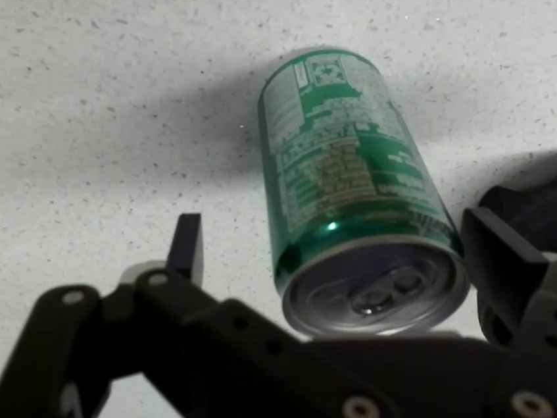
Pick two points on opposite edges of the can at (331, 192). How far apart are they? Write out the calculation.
Real span ≈ 5.2 cm
Edge pixels: (266, 199), (433, 182)
Span in pixels = √((433 − 266)² + (199 − 182)²) = 168 px
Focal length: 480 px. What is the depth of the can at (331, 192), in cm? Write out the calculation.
Distance = focal length × real span ÷ span in pixels = 480 × 5.2 ÷ 168 = 14.9 cm
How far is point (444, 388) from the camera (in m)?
0.085
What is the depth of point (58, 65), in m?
0.200
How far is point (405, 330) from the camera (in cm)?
15.0
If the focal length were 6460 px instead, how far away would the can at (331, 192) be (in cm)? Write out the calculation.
Distance = focal length × real span ÷ span in pixels = 6460 × 5.2 ÷ 168 = 200.0 cm
